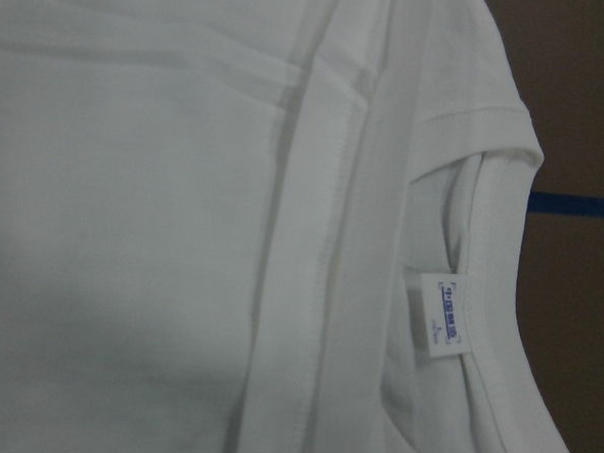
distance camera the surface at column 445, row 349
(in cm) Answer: around 18.1cm
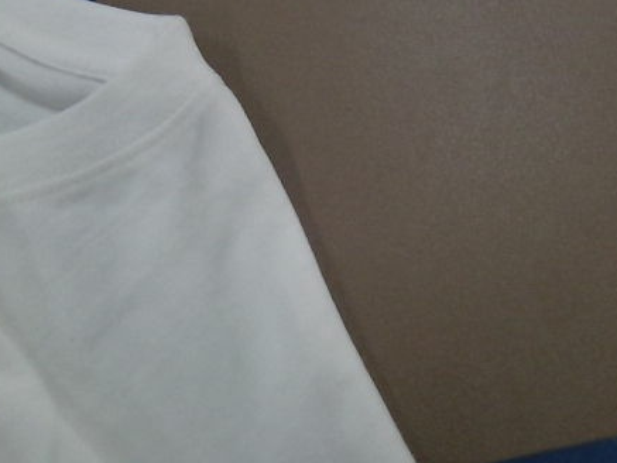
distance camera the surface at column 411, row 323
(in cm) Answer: around 17.4cm
